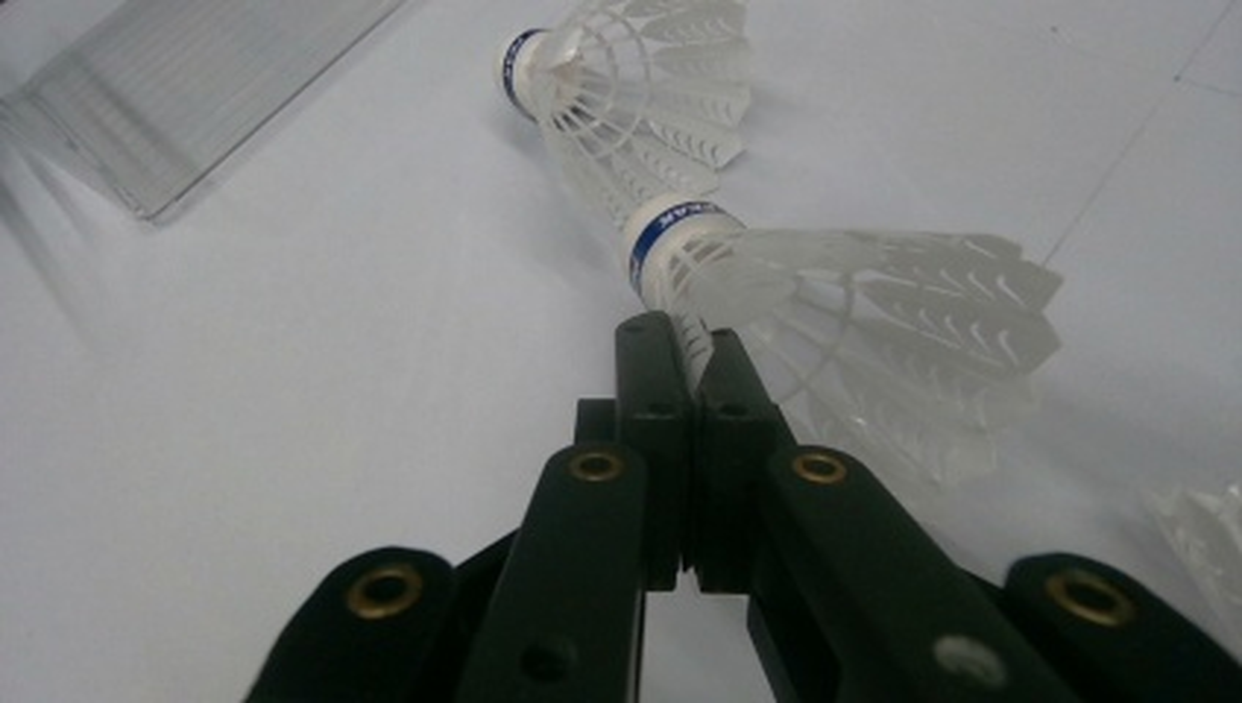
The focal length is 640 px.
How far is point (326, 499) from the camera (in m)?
0.165
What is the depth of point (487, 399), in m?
0.167
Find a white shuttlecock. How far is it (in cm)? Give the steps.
Pixel: (628, 80)
Edge pixels: (525, 112), (742, 112)
Apparent span = 742 - 525 = 217 px
True span ≈ 6.5 cm
Depth = focal length * true span / apparent span = 640 * 6.5 / 217 = 19.2 cm
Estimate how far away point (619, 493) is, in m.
0.069
